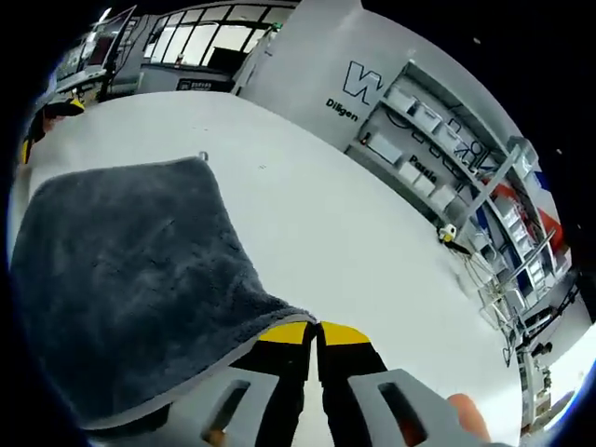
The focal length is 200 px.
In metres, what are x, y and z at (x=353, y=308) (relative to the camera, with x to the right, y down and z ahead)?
(0.059, 0.102, 0.249)

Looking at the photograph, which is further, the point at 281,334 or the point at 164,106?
the point at 164,106

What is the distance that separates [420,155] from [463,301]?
2.231m

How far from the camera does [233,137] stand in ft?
1.429

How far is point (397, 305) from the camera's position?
0.973ft

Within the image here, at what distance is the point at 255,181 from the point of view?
0.344 metres

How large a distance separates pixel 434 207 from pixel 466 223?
1.373ft

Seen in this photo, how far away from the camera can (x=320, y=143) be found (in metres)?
0.785

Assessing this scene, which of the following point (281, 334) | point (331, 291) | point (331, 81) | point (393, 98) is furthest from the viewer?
point (331, 81)

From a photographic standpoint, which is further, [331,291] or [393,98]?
[393,98]

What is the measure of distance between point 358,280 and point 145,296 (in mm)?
278

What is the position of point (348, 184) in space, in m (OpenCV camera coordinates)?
(0.117, -0.145, 0.574)

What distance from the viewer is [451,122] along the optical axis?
171.9 centimetres

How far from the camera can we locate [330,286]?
0.257m

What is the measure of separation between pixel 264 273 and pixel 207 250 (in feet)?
0.233

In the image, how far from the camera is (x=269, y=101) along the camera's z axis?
7.261 feet

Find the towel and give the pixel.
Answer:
(121, 270)

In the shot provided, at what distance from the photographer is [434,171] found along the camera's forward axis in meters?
2.129
